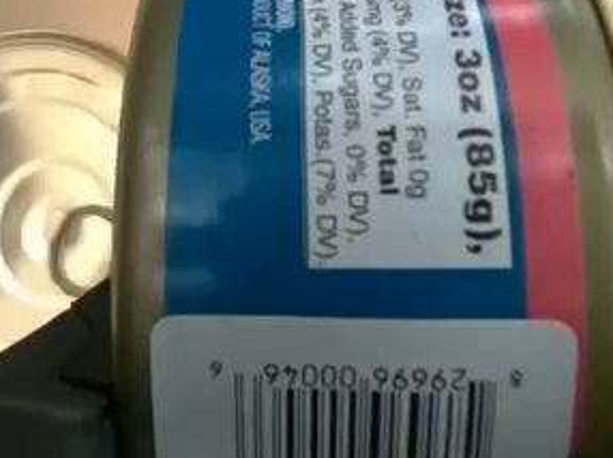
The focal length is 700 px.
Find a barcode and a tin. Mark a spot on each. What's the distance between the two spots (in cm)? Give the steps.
Barcode: pixel (331, 439), depth ≈ 6.2 cm
Tin: pixel (404, 322), depth ≈ 6.1 cm
Difference across the image ≈ 1.3 cm
Depth difference = 6.2 - 6.1 = 0.1 cm
Distance = √(difference across the image² + depth difference²) = √(1.3² + 0.1²) = 1.3 cm
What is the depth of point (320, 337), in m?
0.061
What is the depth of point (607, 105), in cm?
6.7
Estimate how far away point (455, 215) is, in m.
0.063
